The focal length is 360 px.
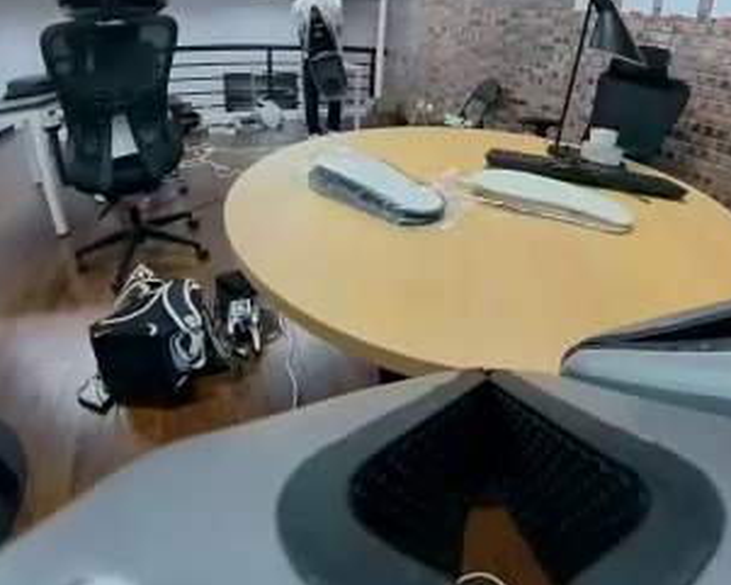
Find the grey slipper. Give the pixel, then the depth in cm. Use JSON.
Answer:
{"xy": [380, 185], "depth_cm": 53.7}

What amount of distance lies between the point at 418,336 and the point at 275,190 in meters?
0.398

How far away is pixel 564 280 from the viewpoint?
373 mm

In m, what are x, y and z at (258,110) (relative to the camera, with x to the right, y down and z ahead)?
(-1.368, -2.070, 4.099)

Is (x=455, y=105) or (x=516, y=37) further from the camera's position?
(x=455, y=105)

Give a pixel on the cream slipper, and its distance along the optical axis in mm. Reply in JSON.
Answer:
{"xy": [559, 200], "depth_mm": 492}

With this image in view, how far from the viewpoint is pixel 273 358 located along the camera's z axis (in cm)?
135.0

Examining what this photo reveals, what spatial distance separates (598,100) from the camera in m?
1.350

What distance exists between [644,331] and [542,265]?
31.7cm

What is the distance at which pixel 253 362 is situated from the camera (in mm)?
1330

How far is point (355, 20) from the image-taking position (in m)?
4.745

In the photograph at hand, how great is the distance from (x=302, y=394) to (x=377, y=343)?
96.5 centimetres

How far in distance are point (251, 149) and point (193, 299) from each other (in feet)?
8.834

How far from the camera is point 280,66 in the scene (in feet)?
14.883

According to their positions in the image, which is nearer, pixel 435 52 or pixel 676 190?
pixel 676 190

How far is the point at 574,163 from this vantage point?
0.649m

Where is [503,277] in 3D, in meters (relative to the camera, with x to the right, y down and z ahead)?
(0.150, -0.012, 0.386)

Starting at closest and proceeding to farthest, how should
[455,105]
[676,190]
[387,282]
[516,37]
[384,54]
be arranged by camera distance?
[387,282], [676,190], [516,37], [455,105], [384,54]

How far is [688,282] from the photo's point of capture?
0.340 metres
